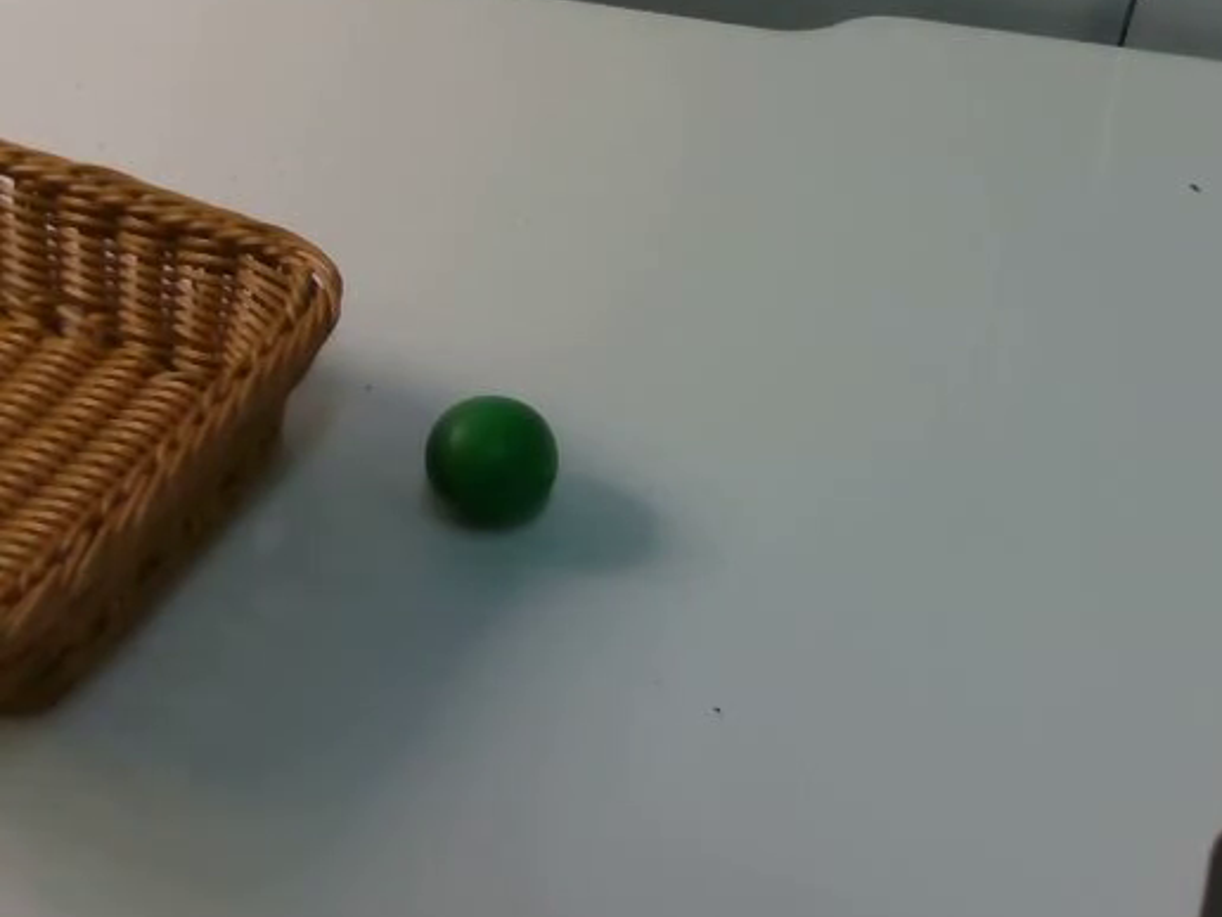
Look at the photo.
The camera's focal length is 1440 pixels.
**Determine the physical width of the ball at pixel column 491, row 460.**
0.04 m

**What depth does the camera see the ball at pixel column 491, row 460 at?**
0.48 m

